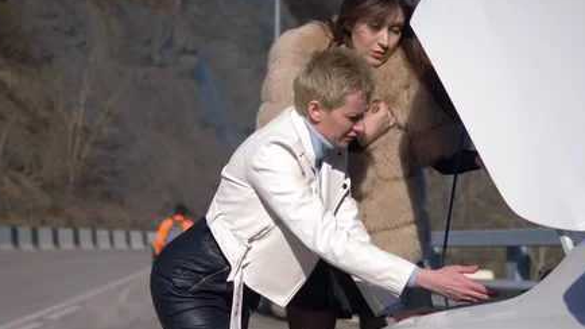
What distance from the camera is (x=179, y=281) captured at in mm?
3793

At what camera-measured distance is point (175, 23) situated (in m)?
65.0

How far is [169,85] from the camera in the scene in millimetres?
60776

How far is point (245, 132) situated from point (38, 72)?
13.6 metres

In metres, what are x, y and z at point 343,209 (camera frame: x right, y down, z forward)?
(0.16, 0.14, 3.92)

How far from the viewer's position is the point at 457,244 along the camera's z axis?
419 inches

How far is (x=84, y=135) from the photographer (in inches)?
2134

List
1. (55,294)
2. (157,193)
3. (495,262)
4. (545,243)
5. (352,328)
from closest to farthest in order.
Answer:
(545,243)
(352,328)
(495,262)
(55,294)
(157,193)

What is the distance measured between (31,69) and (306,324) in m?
52.1

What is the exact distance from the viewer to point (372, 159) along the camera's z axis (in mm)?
4163

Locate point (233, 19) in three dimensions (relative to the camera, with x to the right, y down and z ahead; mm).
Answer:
(-3300, -8154, 70080)

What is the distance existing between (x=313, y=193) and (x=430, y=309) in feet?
1.56

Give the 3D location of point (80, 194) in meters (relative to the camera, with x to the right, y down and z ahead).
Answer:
(-8.89, 1.27, 52.20)

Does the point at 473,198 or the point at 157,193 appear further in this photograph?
the point at 157,193

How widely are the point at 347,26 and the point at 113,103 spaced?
53883 mm

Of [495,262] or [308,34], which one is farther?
[495,262]

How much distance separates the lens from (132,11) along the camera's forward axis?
208ft

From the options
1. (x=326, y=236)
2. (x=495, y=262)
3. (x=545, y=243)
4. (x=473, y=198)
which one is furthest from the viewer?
(x=495, y=262)

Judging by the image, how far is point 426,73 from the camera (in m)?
4.20

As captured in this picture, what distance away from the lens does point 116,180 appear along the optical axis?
5500 cm

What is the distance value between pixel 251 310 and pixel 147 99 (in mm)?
55538

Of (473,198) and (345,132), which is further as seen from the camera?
(473,198)

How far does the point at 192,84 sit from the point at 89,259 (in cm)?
3136
